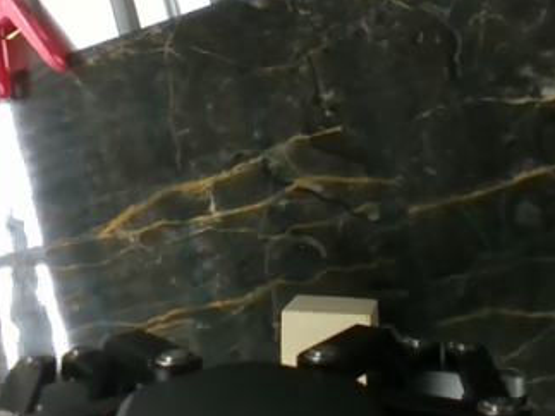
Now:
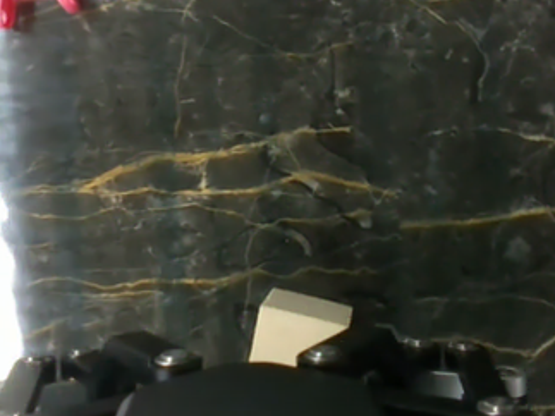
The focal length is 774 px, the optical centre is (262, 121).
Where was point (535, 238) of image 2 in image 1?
[541, 198]
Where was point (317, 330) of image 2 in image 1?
[334, 322]
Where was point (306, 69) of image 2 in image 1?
[289, 79]
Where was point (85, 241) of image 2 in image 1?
[111, 284]
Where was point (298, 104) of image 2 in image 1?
[287, 114]
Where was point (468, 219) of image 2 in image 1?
[471, 192]
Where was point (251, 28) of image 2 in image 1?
[230, 51]
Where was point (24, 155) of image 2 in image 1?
[42, 213]
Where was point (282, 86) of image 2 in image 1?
[269, 100]
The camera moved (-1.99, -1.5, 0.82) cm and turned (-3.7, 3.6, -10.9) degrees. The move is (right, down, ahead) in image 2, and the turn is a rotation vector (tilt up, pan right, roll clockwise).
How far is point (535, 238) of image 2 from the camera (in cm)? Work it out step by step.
Match in image 1: (541, 198)
Lens distortion: small
With the camera's turn undone = (541, 198) rotated by (3.7, -3.6, 10.9) degrees = (472, 192)
Shift in x = 472 - 535 = -63 px
Pixels from centre = 472 - 262 = 210 px
Depth = (focal length * move right - pixels from centre * move ahead) / shift = (774 * (-1.99) - 210 * 0.82) / (-63) = (-1540.26 - 172.2) / (-63) = -1712.46 / (-63) = 27.2 cm
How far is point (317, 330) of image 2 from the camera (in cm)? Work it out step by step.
Match in image 1: (334, 322)
Lens distortion: small
With the camera's turn undone = (334, 322) rotated by (3.7, -3.6, 10.9) degrees = (251, 275)
Shift in x = 251 - 317 = -66 px
Pixels from centre = 251 - 262 = -11 px
Depth = (focal length * move right - pixels from centre * move ahead) / shift = (774 * (-1.99) - (-11) * 0.82) / (-66) = (-1540.26 - (-9.02)) / (-66) = -1531.24 / (-66) = 23.2 cm
